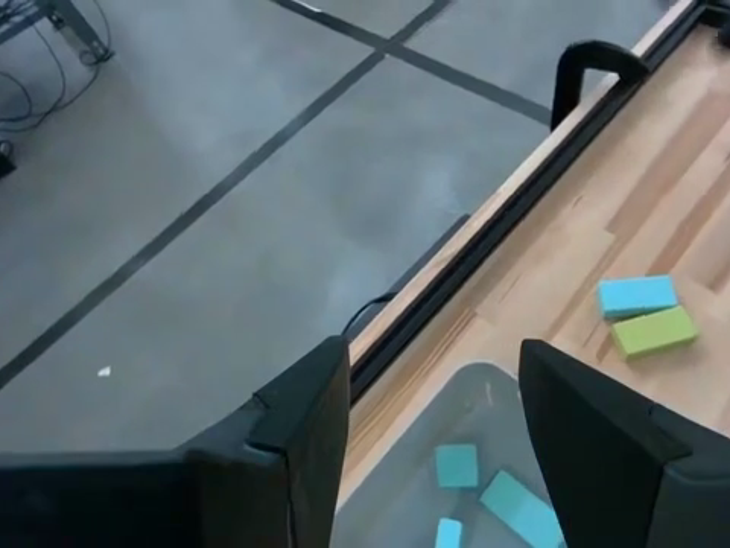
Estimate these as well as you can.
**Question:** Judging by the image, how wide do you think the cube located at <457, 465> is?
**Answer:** 29 millimeters.

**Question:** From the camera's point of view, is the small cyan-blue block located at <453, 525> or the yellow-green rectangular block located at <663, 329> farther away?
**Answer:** The yellow-green rectangular block.

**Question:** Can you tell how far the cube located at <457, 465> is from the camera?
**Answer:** 367 millimeters.

